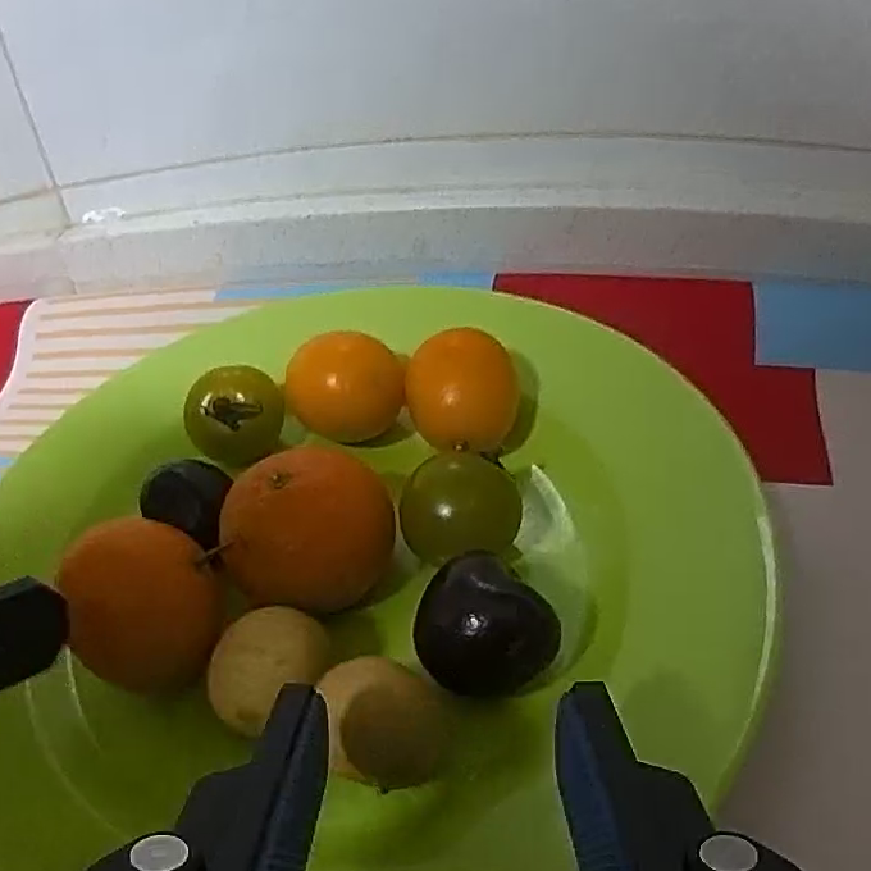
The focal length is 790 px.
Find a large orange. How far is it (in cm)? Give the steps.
Position in the image: (304, 516)
Edges: (220, 529), (393, 529)
Size in the image = 393 - 220 = 173 px
Physical size ≈ 4.0 cm
Depth = focal length · physical size / size in the image = 790 · 4.0 / 173 = 18.3 cm
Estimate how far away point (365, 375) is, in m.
0.213
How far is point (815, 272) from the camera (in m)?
0.231
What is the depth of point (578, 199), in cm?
24.1
